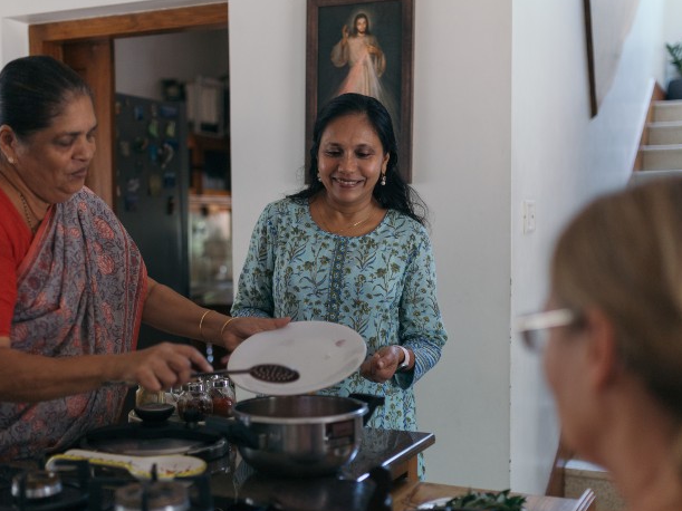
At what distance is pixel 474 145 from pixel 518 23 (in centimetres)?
37

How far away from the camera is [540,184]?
2883 millimetres

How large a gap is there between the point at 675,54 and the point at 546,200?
4.20 m

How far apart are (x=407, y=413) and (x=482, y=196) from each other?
2.48ft

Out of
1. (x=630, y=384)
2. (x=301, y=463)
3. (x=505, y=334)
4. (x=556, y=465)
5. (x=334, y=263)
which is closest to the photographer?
(x=630, y=384)

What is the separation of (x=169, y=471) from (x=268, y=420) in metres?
0.16

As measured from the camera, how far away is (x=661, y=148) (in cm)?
505

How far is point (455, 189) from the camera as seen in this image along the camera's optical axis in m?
2.63

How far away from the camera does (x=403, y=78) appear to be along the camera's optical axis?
2659 mm

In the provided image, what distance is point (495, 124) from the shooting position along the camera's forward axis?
2.57 m

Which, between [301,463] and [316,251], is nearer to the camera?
[301,463]

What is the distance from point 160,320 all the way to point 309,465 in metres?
0.71

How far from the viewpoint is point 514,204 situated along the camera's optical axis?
2.59 meters

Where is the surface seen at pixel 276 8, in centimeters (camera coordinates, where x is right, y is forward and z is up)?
(-20, 283, 77)

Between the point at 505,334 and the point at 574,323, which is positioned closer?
the point at 574,323

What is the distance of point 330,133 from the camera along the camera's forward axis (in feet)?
6.88

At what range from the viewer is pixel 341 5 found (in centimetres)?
272

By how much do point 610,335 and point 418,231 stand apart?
4.65 ft

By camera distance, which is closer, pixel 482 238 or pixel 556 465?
pixel 482 238

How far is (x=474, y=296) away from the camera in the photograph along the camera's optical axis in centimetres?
261

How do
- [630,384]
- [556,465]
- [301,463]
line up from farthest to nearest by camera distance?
[556,465], [301,463], [630,384]

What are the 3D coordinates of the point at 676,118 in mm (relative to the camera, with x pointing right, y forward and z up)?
(2064, 5606, 840)

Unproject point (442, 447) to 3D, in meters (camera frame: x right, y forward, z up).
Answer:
(0.30, 2.66, -0.57)
